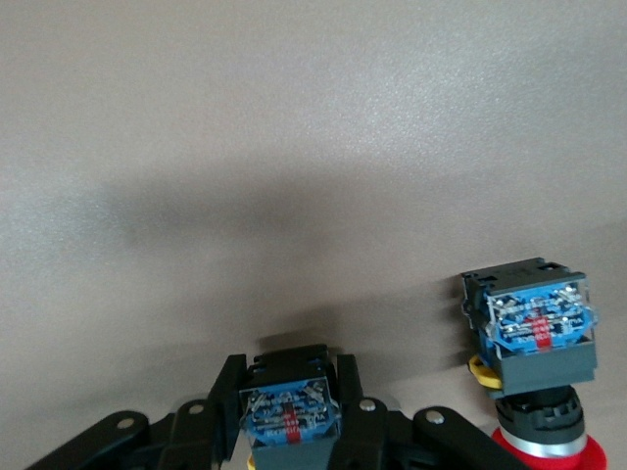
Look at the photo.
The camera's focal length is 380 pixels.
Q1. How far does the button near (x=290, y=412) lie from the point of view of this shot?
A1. Roughly 13.6cm.

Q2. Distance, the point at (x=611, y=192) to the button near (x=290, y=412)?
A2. Roughly 14.7cm.

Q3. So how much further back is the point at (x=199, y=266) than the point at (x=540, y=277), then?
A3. Roughly 2.6cm.

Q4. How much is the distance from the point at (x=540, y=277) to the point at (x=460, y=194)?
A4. Roughly 4.1cm.

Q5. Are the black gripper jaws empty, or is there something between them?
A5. Something is between them

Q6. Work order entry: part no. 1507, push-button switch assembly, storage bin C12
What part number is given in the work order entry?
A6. 1507

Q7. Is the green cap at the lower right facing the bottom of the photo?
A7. The cap at the lower right does face the bottom of the photo, but it is red, not green.

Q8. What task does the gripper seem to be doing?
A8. Picking up or handling push-button switches

